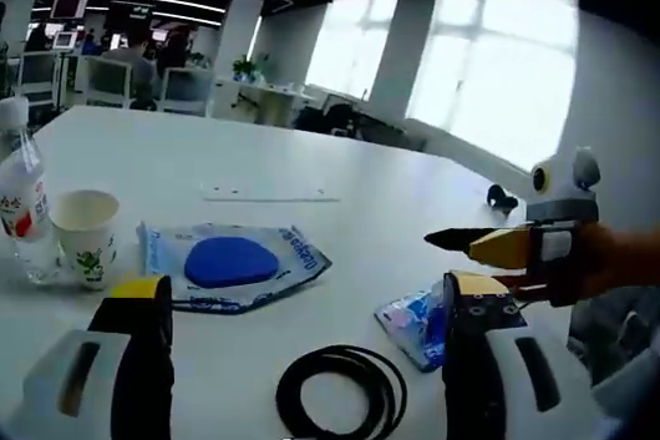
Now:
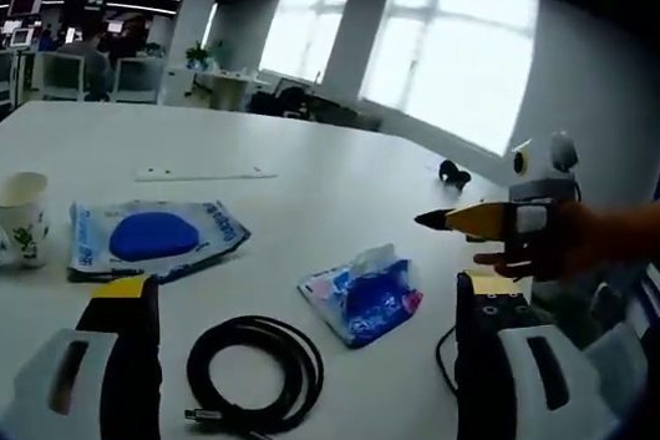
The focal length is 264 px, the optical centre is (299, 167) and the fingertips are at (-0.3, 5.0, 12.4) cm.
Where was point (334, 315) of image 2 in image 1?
[410, 342]
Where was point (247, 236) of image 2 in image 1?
[327, 265]
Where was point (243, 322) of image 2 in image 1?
[330, 351]
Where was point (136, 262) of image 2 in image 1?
[215, 289]
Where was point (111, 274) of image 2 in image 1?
[189, 303]
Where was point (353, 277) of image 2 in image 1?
[431, 306]
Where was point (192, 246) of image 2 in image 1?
[272, 273]
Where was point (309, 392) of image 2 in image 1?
[390, 416]
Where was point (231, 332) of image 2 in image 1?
[318, 360]
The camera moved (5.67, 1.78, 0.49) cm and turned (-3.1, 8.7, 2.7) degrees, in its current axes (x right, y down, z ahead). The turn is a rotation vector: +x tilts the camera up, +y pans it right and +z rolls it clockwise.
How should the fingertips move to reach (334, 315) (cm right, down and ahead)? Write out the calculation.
Match in image 1: (410, 342)
Lens distortion: too large to triangulate
Estimated depth: about 23.5 cm
Right of the camera: about 3.6 cm
Down from the camera: about 14.9 cm
Offset = (right, down, depth) - fingertips = (3.6, 14.9, 23.5) - (-0.3, 5.0, 12.4) = (3.9, 9.9, 11.1) cm
Between the fingers? no
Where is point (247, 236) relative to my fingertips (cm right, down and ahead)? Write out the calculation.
Match in image 1: (327, 265)
Lens distortion: too large to triangulate
Estimated depth: about 30.7 cm
Right of the camera: about -6.3 cm
Down from the camera: about 8.3 cm
Offset = (right, down, depth) - fingertips = (-6.3, 8.3, 30.7) - (-0.3, 5.0, 12.4) = (-6.0, 3.3, 18.3) cm
Between the fingers? no
